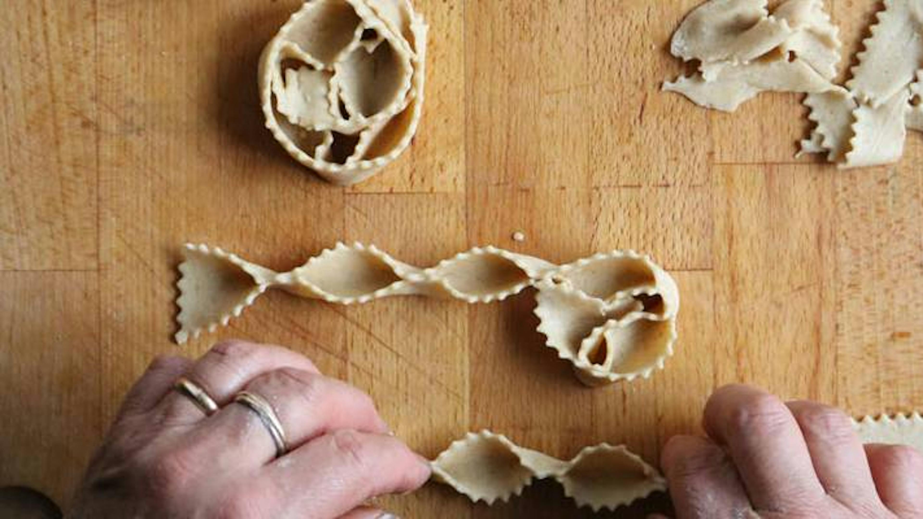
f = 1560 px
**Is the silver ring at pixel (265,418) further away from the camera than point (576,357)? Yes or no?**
No.

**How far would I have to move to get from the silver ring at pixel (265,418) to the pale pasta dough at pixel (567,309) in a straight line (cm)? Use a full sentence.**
A string stretched from the silver ring at pixel (265,418) to the pale pasta dough at pixel (567,309) would measure 13.3 centimeters.

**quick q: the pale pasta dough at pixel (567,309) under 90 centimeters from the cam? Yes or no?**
Yes.

